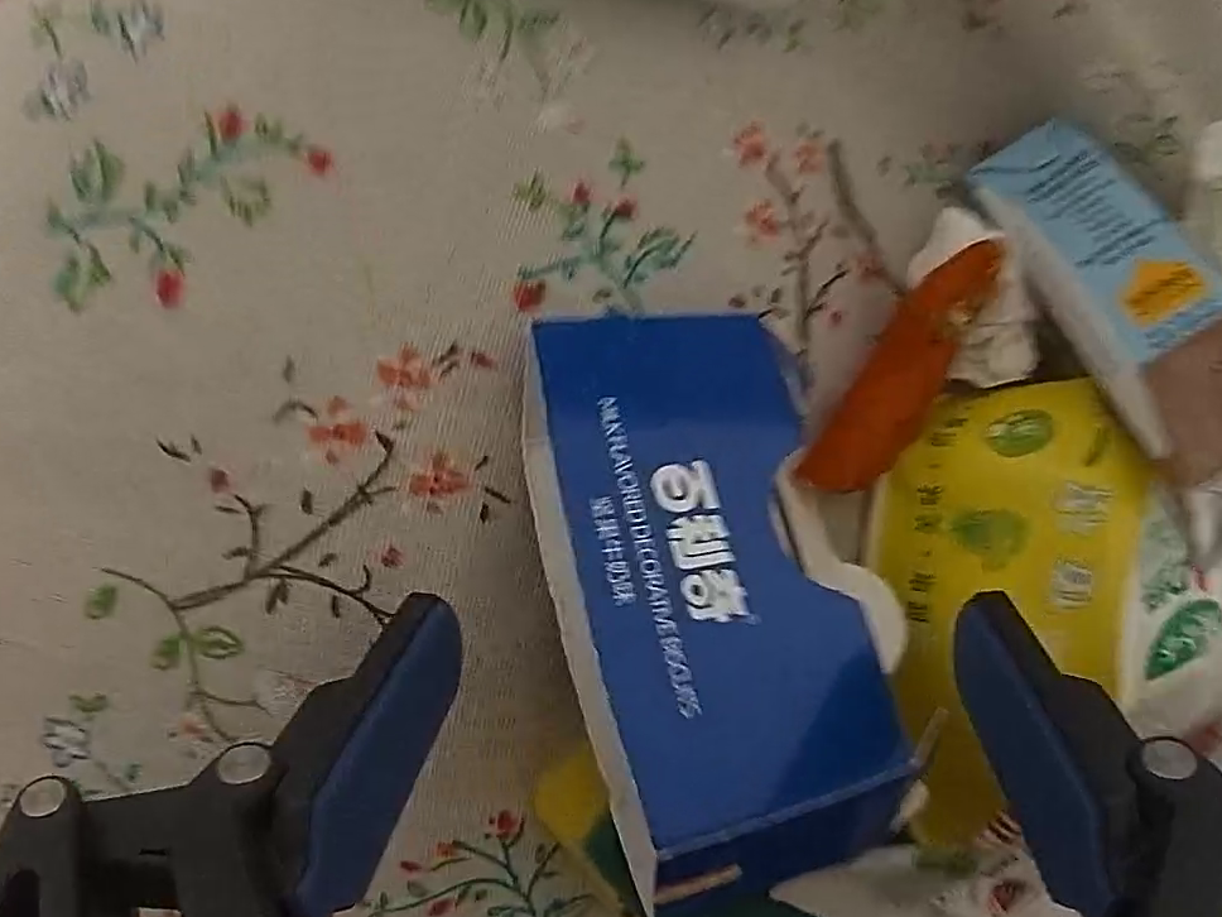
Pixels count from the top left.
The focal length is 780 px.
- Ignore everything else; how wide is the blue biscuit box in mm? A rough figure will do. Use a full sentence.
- The span of the blue biscuit box from edge to edge is 40 mm.
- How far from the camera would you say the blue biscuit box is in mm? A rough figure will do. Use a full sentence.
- The image puts the blue biscuit box at a depth of 114 mm.
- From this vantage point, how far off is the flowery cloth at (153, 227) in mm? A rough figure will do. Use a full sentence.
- The flowery cloth at (153, 227) sits 105 mm from the camera.
